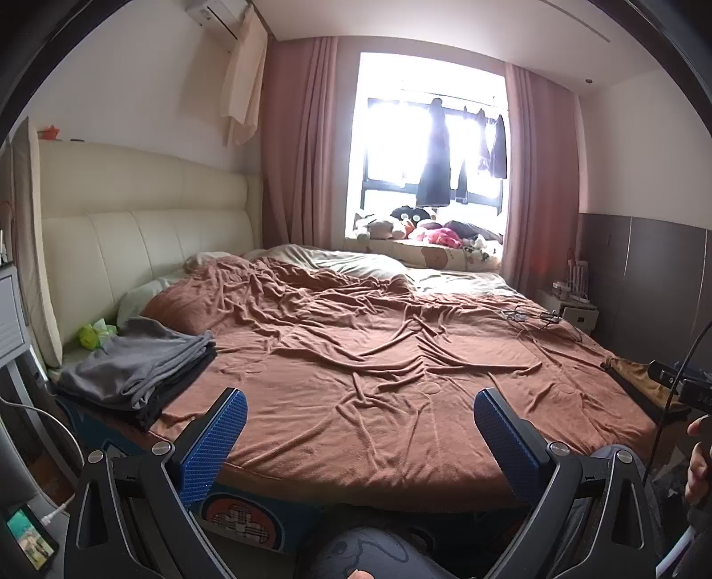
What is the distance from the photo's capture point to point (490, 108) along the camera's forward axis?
186.3cm

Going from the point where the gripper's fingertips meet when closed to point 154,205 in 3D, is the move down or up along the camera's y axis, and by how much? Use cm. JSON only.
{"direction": "up", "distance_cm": 46.4}

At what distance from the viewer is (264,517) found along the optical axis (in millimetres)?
328

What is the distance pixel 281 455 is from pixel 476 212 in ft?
8.699

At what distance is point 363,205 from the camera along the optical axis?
2.539 meters

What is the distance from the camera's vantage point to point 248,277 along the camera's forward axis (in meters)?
0.969

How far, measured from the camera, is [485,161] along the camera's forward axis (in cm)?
197.1

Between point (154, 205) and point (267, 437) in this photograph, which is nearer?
point (267, 437)

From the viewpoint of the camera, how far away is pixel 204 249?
47.38 inches

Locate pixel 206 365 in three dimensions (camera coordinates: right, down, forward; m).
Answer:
(-0.338, 0.128, 0.539)

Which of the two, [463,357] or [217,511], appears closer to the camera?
[217,511]

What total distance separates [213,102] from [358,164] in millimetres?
1255

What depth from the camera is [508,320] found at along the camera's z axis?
0.934 m

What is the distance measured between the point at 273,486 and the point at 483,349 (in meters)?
0.660

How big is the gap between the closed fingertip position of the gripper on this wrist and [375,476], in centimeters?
25.2

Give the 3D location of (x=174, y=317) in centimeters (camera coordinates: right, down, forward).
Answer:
(-52.6, 2.5, 66.1)

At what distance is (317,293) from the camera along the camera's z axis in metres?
1.137

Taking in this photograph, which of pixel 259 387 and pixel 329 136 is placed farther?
pixel 329 136

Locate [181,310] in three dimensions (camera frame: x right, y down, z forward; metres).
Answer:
(-0.514, 0.005, 0.681)

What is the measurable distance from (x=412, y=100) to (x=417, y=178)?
804 millimetres

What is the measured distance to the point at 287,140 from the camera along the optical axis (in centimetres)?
167.2

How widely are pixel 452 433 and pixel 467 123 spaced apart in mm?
2607

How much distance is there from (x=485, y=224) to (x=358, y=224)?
1158 millimetres

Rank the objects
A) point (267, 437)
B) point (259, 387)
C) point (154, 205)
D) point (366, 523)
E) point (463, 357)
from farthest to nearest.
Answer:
point (154, 205), point (463, 357), point (259, 387), point (267, 437), point (366, 523)

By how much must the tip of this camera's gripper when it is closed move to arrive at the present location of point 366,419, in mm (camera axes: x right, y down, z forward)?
(14, 146, 293)

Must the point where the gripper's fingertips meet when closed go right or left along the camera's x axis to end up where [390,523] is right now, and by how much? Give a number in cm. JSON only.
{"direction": "right", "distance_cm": 4.4}

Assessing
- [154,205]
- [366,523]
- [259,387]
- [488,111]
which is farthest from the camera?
[488,111]
